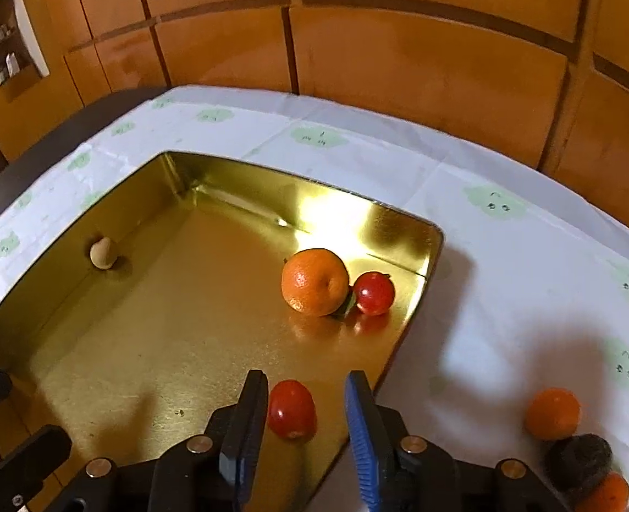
Need the farther of the gold tray at x=137, y=346 and the red tomato at x=292, y=409 from the camera.
the gold tray
I want to know how far the spot at x=281, y=451 is from the camera.
16.7 cm
ok so the spot at x=201, y=119 and the spot at x=544, y=66, which one is further away from the camera in this shot
the spot at x=201, y=119
Please estimate how far the gold tray at x=137, y=346 lies from the red tomato at x=292, y=409.
13.3 cm
